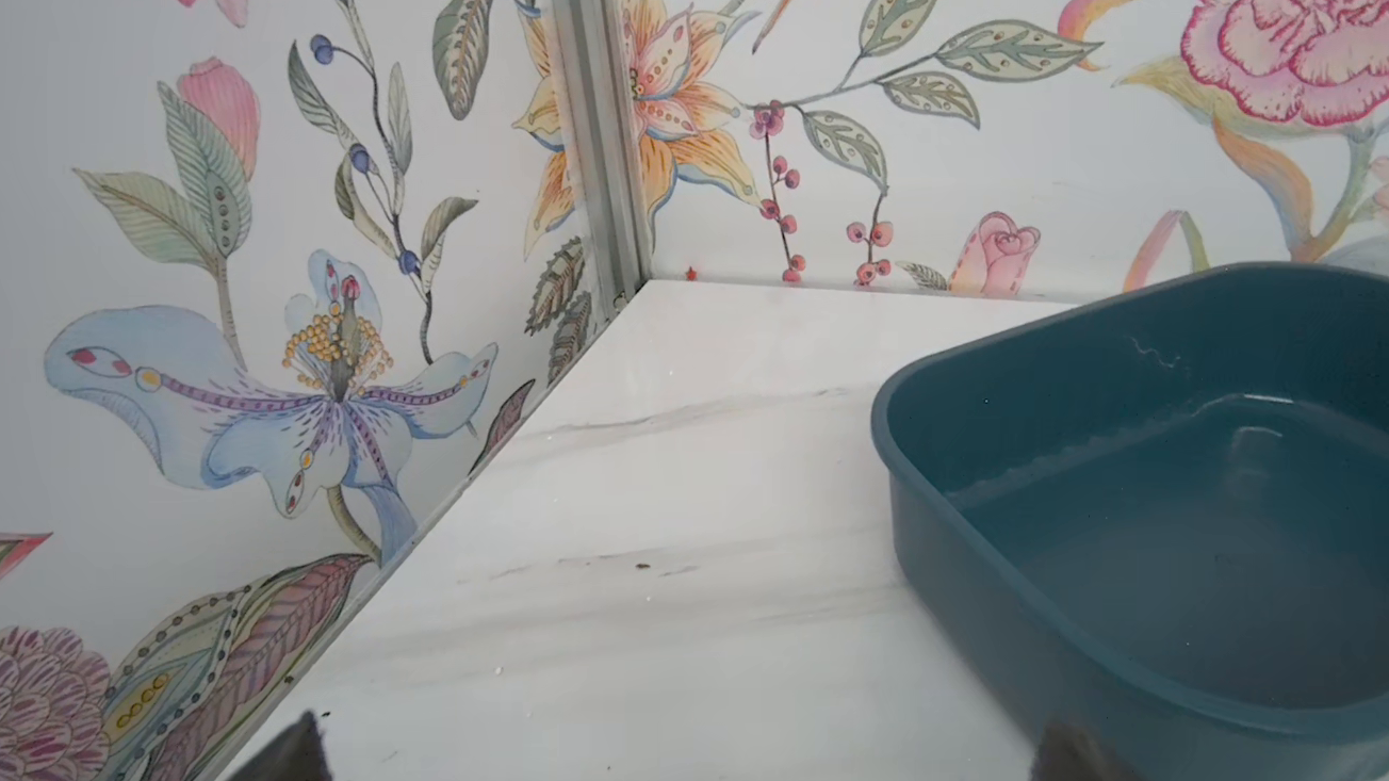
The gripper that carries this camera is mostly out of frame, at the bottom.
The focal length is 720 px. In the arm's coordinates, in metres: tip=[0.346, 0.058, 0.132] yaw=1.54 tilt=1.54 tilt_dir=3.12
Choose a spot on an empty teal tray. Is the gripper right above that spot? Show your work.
Empty teal tray: at (1111, 685)
Going straight down, the gripper lands: below the picture
Offset right in the picture ≈ 0.096 m
Offset up in the picture ≈ 0.055 m
Picture right, in the arm's axes = (cos(yaw), sin(yaw)) = (cos(1.54), sin(1.54)) = (0.031, 1.000)
Picture up, in the arm's axes = (-sin(yaw), cos(yaw)) = (-1.000, 0.031)
Move = offset right × picture right + offset up × picture up = 0.096 × (0.031, 1.000) + 0.055 × (-1.000, 0.031) = (-0.052, 0.098) m
New position = tip + move = (0.346, 0.058) + (-0.052, 0.098) = (0.294, 0.156) m
Length of the move = √((-0.052)² + 0.098²) = 0.111 m
Lined up (within 0.02 m)? 0.111 ≥ 0.02, so no
